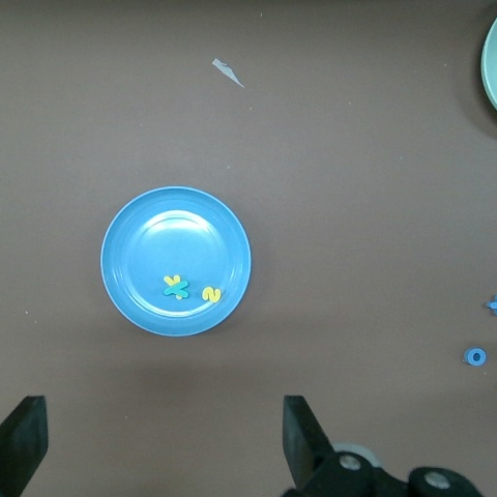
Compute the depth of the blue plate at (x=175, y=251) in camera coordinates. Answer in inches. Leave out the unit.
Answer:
21.4
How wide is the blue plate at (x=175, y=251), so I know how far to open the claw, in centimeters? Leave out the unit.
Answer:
19.6
